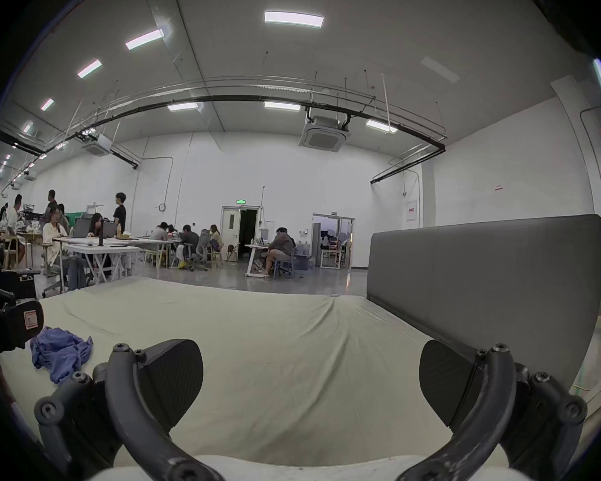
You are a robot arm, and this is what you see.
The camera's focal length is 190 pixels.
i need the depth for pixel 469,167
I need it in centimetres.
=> 485.0 centimetres
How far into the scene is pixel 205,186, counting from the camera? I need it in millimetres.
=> 6835 millimetres
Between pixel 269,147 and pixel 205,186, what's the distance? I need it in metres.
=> 2.966 metres
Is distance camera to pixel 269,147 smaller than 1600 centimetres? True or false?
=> True
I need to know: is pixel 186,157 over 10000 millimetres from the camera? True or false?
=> False
